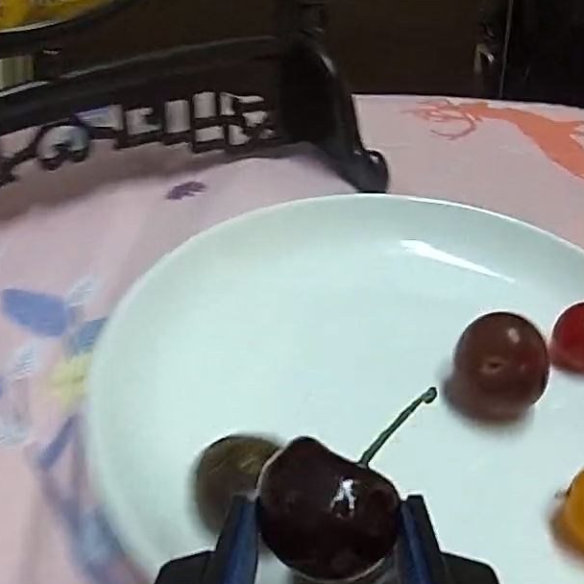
> If a card slides sideways across the lens and the plum is still visible after the dark cherry near x=329, y=511 is hidden, which side did the card come from, left or right?
left
> If a person described the plum as being to the left of the dark cherry near x=329, y=511 here, did they make an error?
yes
